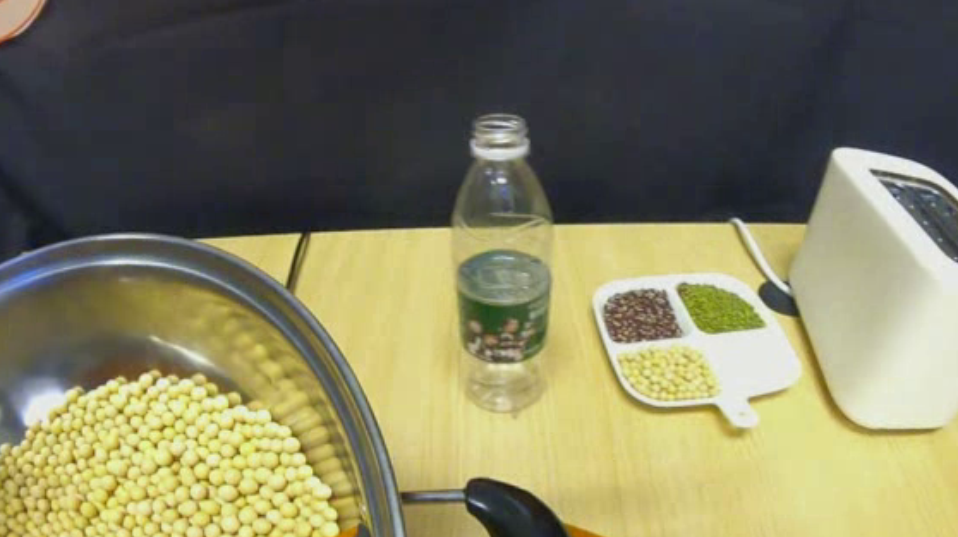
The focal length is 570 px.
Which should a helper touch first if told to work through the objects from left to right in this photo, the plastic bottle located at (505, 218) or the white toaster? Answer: the plastic bottle
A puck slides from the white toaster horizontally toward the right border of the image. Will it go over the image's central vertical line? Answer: no
